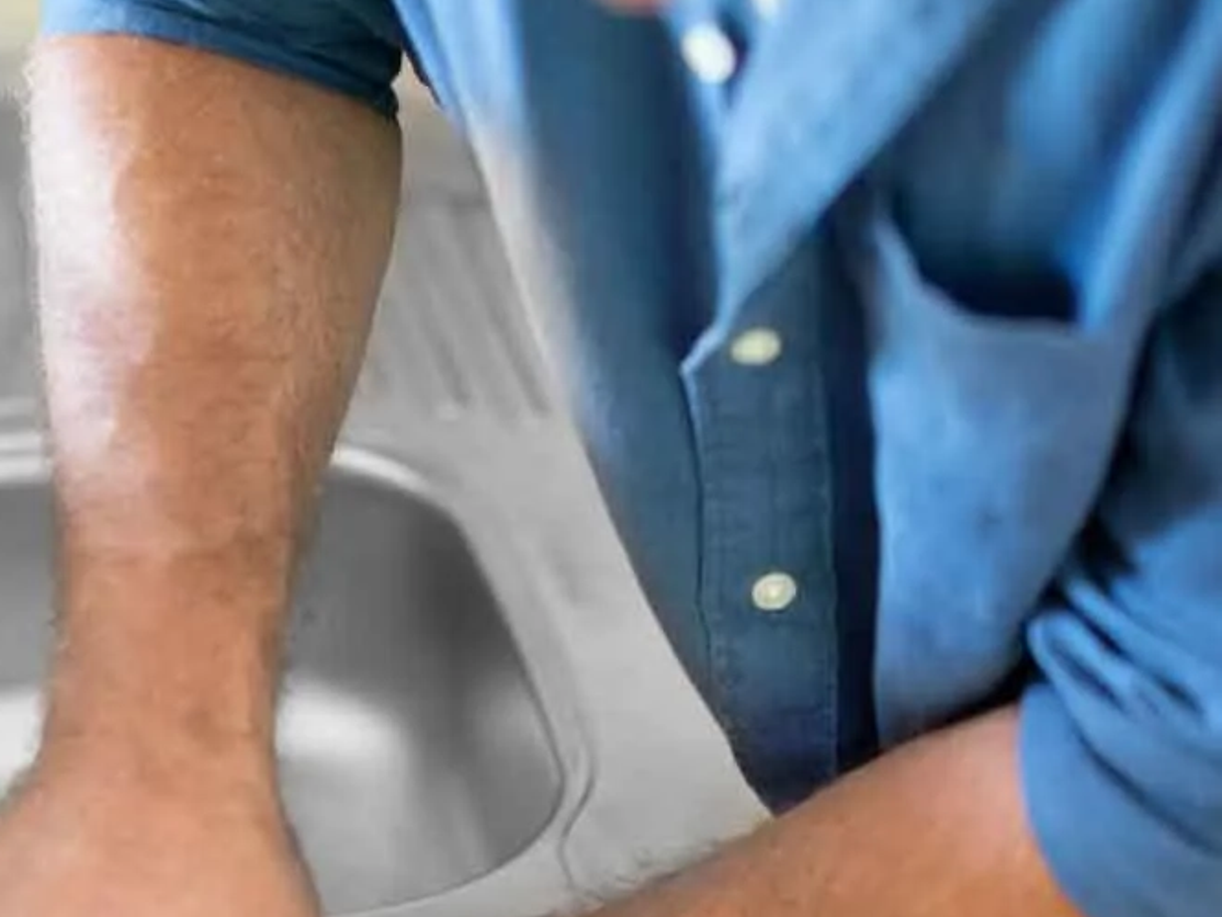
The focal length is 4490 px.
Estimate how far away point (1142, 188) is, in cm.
98.1
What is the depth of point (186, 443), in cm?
117.3
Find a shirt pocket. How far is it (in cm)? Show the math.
Pixel: (969, 473)
Opposite edges: (886, 208), (958, 715)
Span in the image = √((958 - 886)² + (715 - 208)²) = 512 px
Actual span ≈ 11.9 cm
Depth = focal length × actual span / span in the image = 4490 × 11.9 / 512 = 104.4 cm
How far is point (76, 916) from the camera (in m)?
1.09
